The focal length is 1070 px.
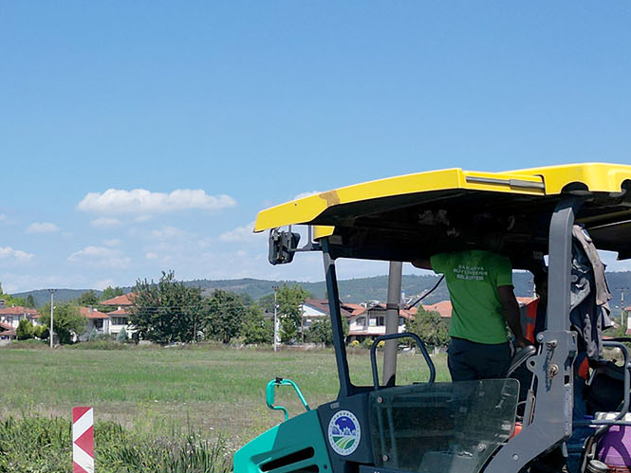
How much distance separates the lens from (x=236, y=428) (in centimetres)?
2067

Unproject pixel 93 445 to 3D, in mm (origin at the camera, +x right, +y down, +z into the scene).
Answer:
(-2865, 2693, 13435)

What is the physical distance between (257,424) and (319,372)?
11280mm

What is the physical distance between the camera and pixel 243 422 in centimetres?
2309

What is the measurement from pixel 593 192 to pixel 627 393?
0.92m

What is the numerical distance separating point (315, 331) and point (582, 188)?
1893 millimetres

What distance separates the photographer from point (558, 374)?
4690mm

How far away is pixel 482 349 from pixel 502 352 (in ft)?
0.31

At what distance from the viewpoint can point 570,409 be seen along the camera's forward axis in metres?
4.68

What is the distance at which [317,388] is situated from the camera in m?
27.8

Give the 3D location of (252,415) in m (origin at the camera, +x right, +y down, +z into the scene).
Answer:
(-1.48, 4.23, 24.99)

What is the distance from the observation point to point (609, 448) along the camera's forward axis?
517cm

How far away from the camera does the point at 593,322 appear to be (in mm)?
5023

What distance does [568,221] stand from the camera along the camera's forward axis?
480 centimetres

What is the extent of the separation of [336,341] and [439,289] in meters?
0.66

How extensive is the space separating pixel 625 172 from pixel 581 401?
1.16 metres

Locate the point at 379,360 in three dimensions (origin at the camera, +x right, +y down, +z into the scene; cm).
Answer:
(33, 67, 581)

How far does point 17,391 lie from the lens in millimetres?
35167
